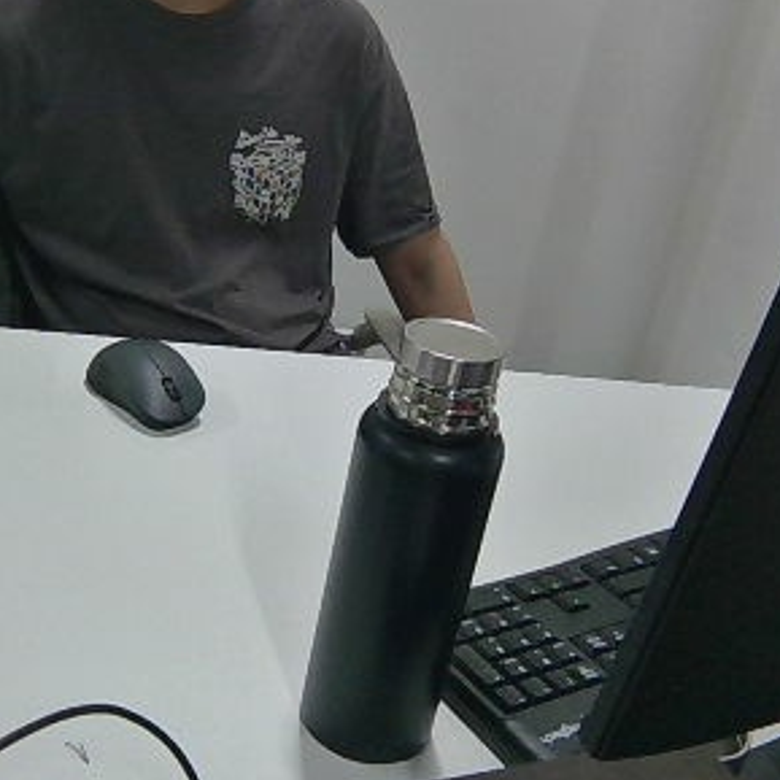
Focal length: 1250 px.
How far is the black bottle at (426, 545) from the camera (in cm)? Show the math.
Physical span ≈ 6.8 cm
Opposite edges: (337, 523), (476, 558)
Apparent span = sqrt((476 - 337)^2 + (558 - 523)^2) = 143 px
Distance = focal length * physical span / apparent span = 1250 * 6.8 / 143 = 59.4 cm
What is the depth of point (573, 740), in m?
0.65
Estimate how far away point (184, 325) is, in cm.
126.4
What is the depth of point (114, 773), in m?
0.60
